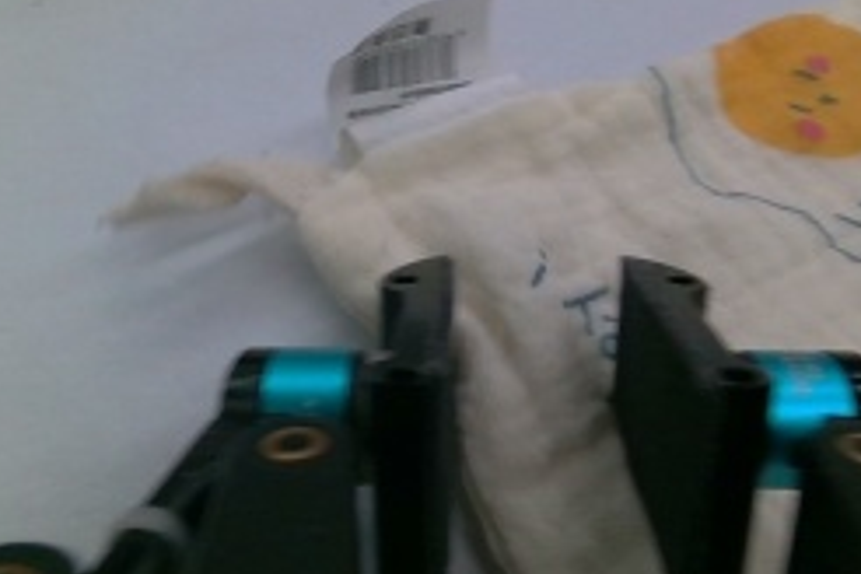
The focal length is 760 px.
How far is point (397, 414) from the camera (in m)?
0.07
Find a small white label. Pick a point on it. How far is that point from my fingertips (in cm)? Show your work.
Where the fingertips would meet: pixel (531, 332), depth: about 11.2 cm
Small white label: pixel (421, 54), depth: about 12.0 cm
Forward = object depth - fingertip depth = 12.0 - 11.2 = 0.8 cm
Right of the fingertips: about -1.7 cm
Down from the fingertips: about -4.4 cm
Distance = sqrt(forward^2 + right^2 + down^2) = sqrt(0.8^2 + (-1.7)^2 + (-4.4)^2) = 4.8 cm
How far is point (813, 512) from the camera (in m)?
0.07
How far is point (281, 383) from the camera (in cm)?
7.8
